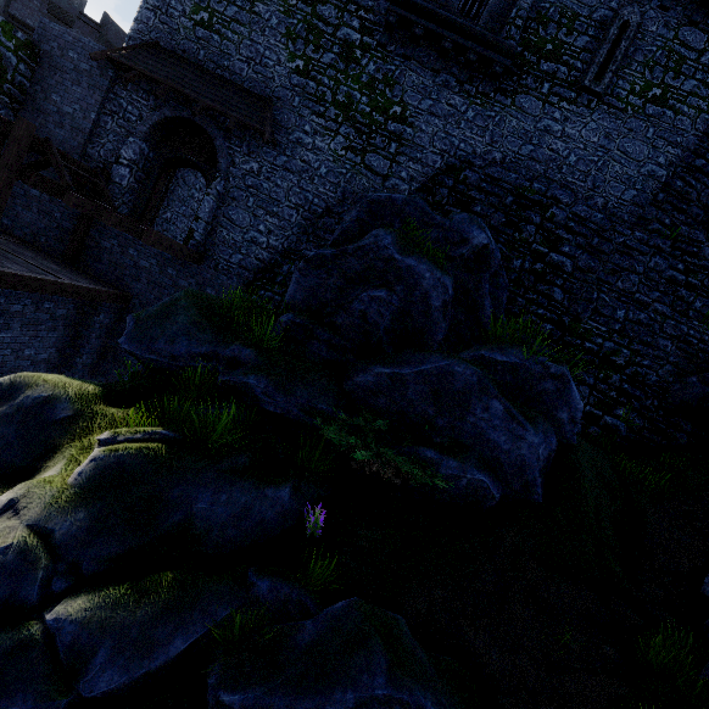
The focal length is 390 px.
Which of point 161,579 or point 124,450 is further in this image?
point 124,450

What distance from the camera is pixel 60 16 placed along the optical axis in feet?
82.4

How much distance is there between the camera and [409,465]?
6827 mm

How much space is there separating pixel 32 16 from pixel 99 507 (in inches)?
1365

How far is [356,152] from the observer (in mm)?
12924

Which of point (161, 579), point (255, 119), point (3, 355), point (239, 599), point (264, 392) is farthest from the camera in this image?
point (255, 119)

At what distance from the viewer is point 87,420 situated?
21.0ft

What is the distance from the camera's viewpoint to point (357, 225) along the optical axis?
10714 millimetres

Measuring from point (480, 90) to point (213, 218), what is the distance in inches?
375

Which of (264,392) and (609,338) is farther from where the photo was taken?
(609,338)

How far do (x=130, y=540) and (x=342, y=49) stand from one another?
14736 millimetres

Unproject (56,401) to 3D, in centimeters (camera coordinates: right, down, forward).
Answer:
(-494, 78, 638)

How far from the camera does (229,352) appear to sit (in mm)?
8091

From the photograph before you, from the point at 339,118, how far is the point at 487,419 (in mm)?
10814

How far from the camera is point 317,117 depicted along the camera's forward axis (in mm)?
12953

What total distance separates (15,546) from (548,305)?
42.8 ft

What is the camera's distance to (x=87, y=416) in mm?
6457

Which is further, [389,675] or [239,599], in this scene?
[239,599]

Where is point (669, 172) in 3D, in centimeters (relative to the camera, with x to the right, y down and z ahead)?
(980, -565, 1245)

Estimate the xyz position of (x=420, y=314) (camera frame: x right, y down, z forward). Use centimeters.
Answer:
(155, -91, 916)

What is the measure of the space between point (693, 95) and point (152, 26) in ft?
56.8

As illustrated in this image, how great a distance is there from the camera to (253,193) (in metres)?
13.1

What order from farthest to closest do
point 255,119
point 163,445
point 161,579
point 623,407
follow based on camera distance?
point 255,119 > point 623,407 > point 163,445 > point 161,579
